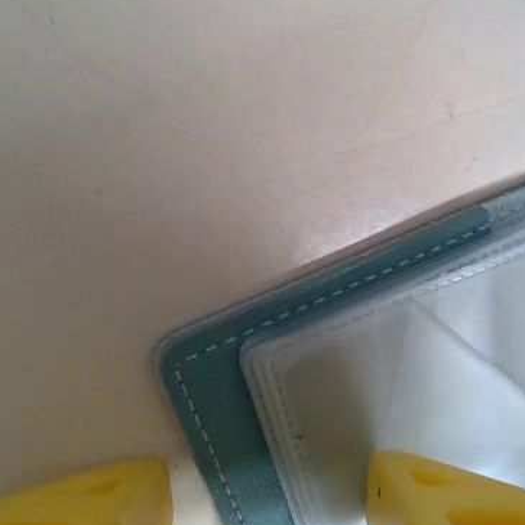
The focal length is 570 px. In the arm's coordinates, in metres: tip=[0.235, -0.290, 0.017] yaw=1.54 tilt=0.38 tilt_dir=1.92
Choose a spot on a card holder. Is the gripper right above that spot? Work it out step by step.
Card holder: pixel (217, 420)
Spot straight below the gripper: (263, 478)
Error right in the image ≈ -0.007 m
Error up in the image ≈ 0.012 m
Image right, in the arm's axes = (cos(yaw), sin(yaw)) = (cos(1.54), sin(1.54)) = (0.031, 1.000)
Image up, in the arm's axes = (-sin(yaw), cos(yaw)) = (-1.000, 0.031)
Move = error right × image right + error up × image up = -0.007 × (0.031, 1.000) + 0.012 × (-1.000, 0.031) = (-0.012, -0.007) m
New position = tip + move = (0.235, -0.290) + (-0.012, -0.007) = (0.223, -0.297) m
Distance to move = √((-0.012)² + (-0.007)²) = 0.014 m
Lined up (within 0.02 m)? 0.014 < 0.02, so yes
